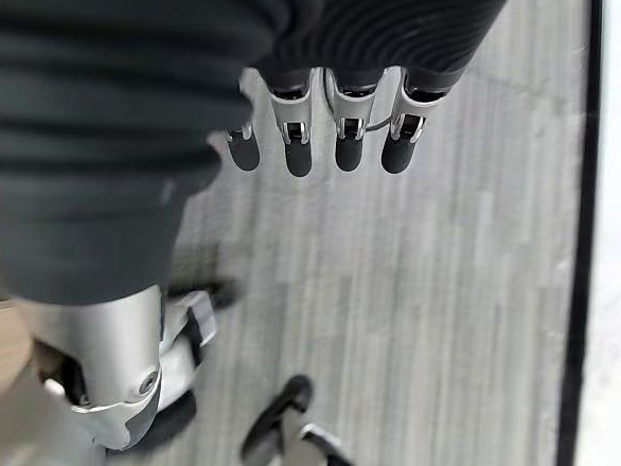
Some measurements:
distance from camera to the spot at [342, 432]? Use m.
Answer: 0.660 meters
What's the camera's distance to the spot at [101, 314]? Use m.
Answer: 0.072 meters
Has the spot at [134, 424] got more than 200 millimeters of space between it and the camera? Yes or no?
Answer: no
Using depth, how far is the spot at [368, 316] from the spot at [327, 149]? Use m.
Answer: 0.344 meters
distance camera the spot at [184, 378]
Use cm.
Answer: 28.1 centimeters
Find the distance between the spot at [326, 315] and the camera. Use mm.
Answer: 662 millimeters
